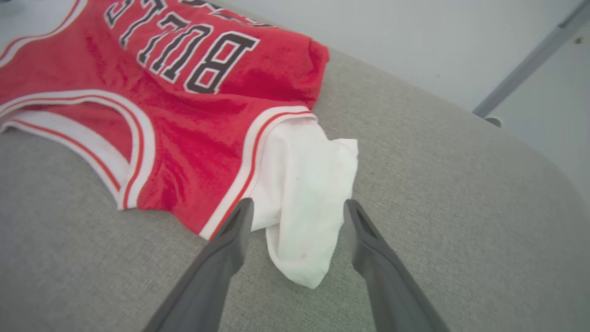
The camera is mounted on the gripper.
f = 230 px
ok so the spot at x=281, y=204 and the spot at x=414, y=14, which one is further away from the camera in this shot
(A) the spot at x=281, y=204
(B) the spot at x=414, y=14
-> B
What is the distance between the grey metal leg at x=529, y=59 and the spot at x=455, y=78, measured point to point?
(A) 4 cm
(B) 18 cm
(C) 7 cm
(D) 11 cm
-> D
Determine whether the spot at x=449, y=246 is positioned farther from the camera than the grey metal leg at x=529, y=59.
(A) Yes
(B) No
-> B
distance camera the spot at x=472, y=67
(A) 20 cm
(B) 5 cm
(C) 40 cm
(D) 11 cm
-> C
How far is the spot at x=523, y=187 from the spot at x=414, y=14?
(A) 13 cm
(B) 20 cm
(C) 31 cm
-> C
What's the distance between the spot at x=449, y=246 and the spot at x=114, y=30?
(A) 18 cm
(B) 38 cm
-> B
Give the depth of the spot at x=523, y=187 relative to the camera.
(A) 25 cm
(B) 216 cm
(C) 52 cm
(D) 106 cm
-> A
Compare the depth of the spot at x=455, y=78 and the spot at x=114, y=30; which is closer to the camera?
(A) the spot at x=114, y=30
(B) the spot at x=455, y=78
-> A
